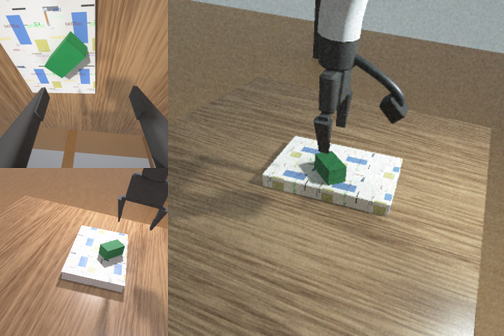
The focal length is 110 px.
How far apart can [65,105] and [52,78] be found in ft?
0.501

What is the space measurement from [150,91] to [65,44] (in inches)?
10.06

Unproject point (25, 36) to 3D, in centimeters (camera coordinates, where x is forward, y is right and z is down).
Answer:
(17.7, -9.5, -7.9)

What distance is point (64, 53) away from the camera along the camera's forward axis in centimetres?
15.6

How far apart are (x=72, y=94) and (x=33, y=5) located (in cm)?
22.5

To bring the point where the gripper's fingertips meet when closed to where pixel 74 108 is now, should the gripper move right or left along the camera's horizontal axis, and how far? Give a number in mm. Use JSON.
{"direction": "left", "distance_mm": 38}

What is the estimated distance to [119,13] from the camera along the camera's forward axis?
16.3 centimetres

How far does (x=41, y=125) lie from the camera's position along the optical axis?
51.6 cm

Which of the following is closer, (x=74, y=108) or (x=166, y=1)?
(x=166, y=1)

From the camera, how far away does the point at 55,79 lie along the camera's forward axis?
0.243 meters

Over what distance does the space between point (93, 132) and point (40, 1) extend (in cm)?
259.2

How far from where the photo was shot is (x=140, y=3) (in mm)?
152

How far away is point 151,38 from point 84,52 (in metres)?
0.126

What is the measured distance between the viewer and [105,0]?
0.154m

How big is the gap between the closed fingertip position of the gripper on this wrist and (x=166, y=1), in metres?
0.174

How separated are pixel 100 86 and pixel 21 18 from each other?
0.697 ft

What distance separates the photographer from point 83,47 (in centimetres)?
16.9

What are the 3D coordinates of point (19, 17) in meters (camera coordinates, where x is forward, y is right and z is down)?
(0.158, -0.094, -0.097)

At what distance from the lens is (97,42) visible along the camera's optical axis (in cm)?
20.0

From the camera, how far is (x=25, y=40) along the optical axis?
0.183 meters

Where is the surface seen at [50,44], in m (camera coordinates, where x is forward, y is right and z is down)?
(0.183, -0.057, -0.068)
